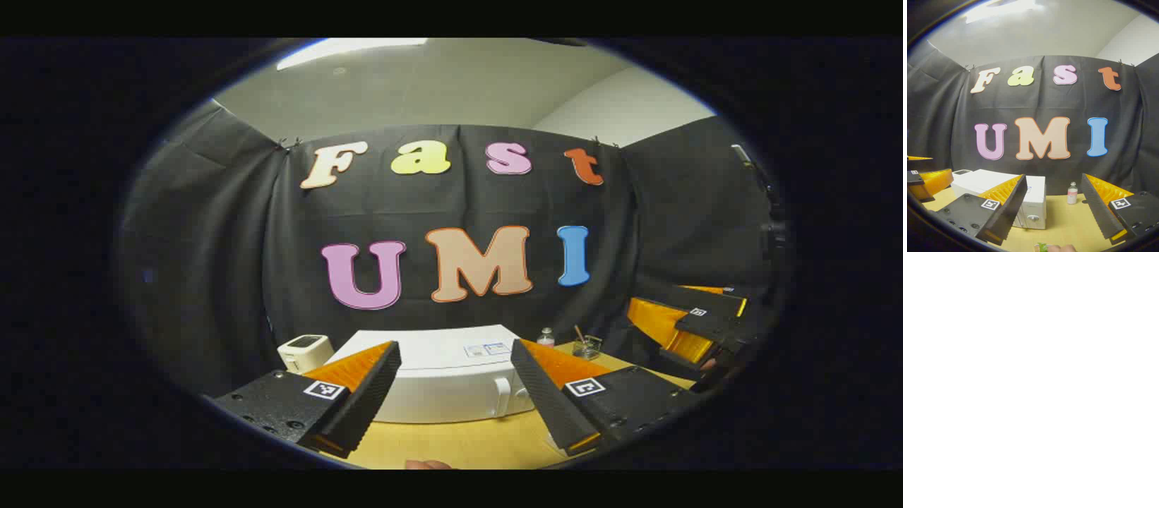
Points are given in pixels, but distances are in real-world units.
Input: How long would a straight line from the spot at pixel (1004,197) to the spot at pixel (1045,47) be? A rough figure will do.
Output: Somewhere around 232 cm.
Input: Where along the depth axis is the spot at pixel (1045,47), counting from the camera? A rough figure will do.
Output: Around 161 cm.
Input: If you stretched a string from the spot at pixel (980,131) straight to the spot at pixel (1137,169), how long would it be? A rough figure will do.
Output: Somewhere around 137 cm.
Input: Compare the depth of the spot at pixel (980,131) and the spot at pixel (1004,197); which is closer to the camera?
Output: The spot at pixel (1004,197), I think.
Input: Find the distance between the spot at pixel (1063,207) and the camera. A rough figure will do.
Output: About 51 cm.
Input: Work out how far the spot at pixel (1002,90) is from the camera's viewpoint. A rough figure will do.
Output: Approximately 87 cm.
Input: Tell me how far into the scene the spot at pixel (1091,164) sits, measured from the camera. A rough figure will do.
Output: It's 69 cm away.
Input: Camera-to-spot at pixel (1137,169) range? A rough figure will do.
Output: Approximately 56 cm.
